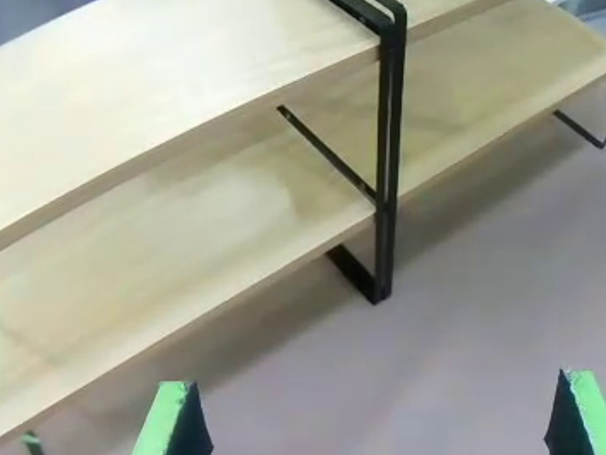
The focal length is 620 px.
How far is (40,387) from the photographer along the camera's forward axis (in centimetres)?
46.8

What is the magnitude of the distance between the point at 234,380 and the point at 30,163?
1.147 feet

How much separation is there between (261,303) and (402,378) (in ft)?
0.58

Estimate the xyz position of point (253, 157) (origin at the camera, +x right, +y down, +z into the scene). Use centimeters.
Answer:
(-5.0, -6.9, 61.1)

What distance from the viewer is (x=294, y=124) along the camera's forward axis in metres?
0.63

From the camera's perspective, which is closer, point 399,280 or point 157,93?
point 157,93

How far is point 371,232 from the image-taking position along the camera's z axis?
73.3 centimetres

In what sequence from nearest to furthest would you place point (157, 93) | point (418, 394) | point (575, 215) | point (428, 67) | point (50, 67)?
point (157, 93), point (50, 67), point (418, 394), point (428, 67), point (575, 215)

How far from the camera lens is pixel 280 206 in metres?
0.57

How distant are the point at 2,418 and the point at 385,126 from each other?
0.39 m

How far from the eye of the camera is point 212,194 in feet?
1.91

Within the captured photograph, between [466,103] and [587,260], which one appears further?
[587,260]

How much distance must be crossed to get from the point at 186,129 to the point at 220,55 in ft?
0.24

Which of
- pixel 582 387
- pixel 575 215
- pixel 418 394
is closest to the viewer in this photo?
pixel 582 387

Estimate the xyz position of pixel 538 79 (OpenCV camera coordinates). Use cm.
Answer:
(26.1, -16.7, 65.0)

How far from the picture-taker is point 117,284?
20.76 inches

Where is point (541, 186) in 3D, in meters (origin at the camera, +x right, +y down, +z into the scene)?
(0.306, -0.054, 0.761)

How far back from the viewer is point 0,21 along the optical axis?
2538 mm

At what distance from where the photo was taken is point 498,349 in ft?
2.07

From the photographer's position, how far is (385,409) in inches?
23.74

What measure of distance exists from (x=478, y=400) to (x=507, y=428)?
4.2 centimetres

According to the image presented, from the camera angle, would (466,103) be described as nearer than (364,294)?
Yes

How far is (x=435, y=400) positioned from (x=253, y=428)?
185 mm
